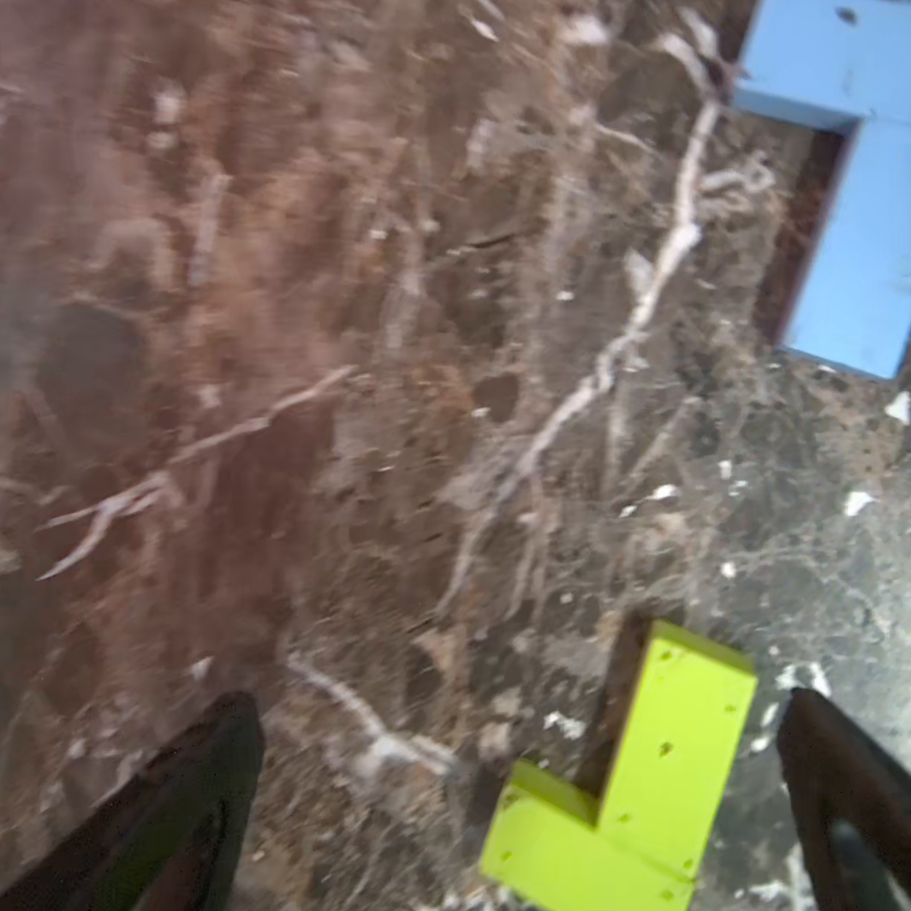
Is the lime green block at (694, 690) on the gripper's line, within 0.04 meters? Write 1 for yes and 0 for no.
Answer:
0
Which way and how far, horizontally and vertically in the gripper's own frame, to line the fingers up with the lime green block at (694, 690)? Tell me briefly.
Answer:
Go 0.051 meters to the right and 0.057 meters down.
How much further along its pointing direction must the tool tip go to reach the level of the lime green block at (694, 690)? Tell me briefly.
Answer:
Close to 0.049 meters.
